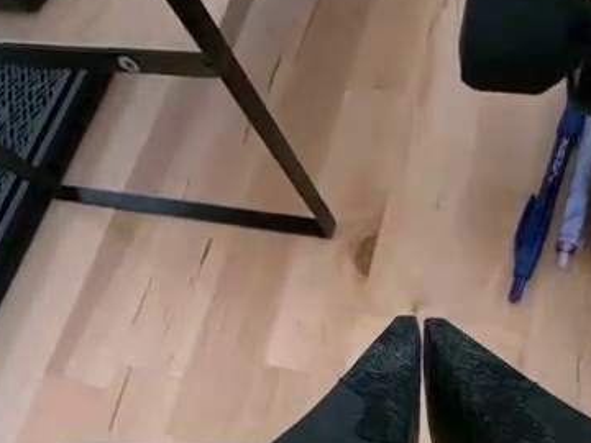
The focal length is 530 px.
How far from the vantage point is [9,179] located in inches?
14.81

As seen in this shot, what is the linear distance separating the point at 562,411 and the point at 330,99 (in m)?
0.300

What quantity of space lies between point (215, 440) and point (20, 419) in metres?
0.122

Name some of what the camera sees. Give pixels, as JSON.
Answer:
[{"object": "black frame riser", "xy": [256, 130]}]

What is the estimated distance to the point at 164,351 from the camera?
0.306 m

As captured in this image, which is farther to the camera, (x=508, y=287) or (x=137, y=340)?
(x=137, y=340)

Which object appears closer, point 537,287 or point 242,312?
point 537,287

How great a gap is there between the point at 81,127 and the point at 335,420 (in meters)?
0.380

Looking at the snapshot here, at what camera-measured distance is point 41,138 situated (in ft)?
1.273

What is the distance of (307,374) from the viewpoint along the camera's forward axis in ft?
0.895

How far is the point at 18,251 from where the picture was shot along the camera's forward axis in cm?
36.8

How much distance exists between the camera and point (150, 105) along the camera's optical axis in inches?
15.47

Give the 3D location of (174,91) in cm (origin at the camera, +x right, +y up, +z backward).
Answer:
(-8.2, 9.0, -39.2)

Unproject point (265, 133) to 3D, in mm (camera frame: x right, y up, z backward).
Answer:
(-11, 36, -226)

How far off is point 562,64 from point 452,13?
176 millimetres

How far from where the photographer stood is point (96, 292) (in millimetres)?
339

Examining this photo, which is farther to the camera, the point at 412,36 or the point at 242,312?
the point at 412,36

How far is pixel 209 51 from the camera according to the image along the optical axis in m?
0.184
